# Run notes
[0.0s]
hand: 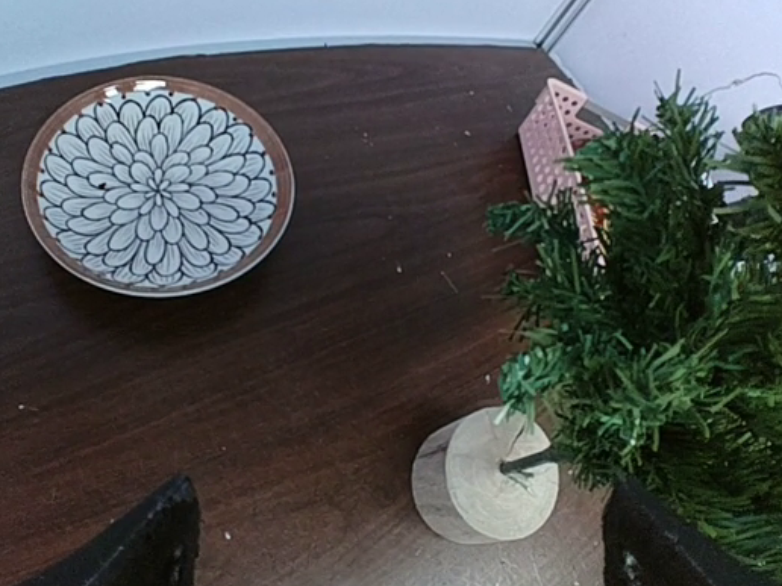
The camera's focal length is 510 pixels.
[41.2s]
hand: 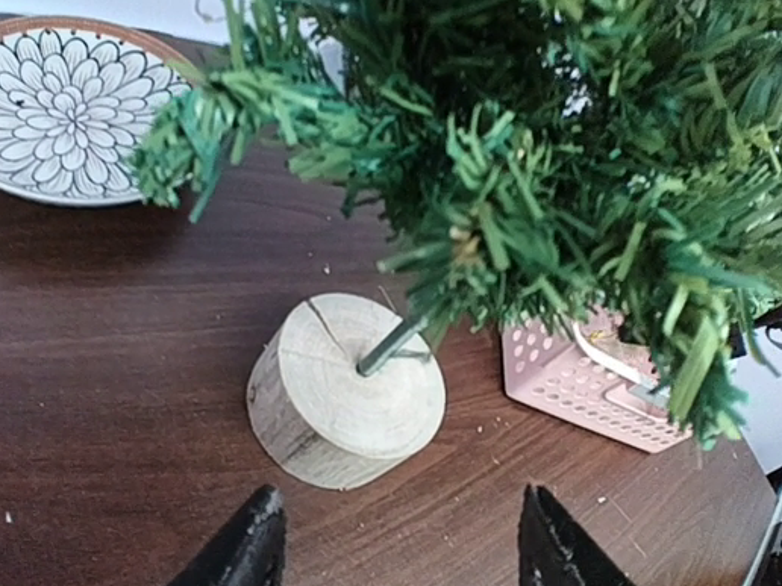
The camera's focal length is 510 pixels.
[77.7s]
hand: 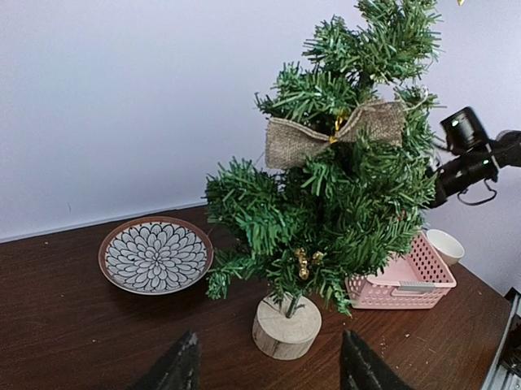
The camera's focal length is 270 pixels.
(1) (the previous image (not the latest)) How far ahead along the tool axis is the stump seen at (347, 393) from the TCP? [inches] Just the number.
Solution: 4.7
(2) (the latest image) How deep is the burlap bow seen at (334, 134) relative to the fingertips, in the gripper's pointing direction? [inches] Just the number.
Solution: 5.7
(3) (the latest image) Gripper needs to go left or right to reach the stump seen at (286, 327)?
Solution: right
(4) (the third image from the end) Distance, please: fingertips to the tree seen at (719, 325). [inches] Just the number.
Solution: 4.0
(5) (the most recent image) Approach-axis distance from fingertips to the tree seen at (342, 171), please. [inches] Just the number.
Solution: 4.7
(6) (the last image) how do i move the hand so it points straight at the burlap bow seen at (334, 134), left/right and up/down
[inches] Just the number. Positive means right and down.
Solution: +1.9, -2.0
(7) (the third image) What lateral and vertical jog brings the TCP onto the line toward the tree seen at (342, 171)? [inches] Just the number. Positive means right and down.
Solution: +2.0, -1.2
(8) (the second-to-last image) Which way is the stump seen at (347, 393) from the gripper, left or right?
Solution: left
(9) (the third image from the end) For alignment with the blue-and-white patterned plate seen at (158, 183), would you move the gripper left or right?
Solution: left
